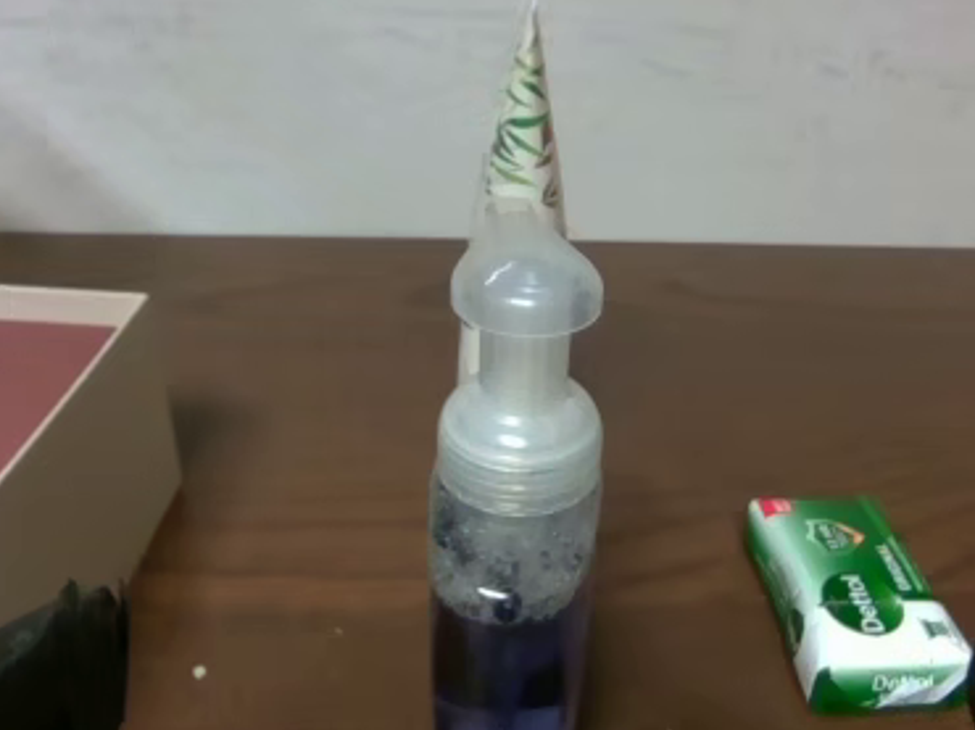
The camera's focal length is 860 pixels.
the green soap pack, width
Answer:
0.054 m
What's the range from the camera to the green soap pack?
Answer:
0.281 m
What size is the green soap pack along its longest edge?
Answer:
0.084 m
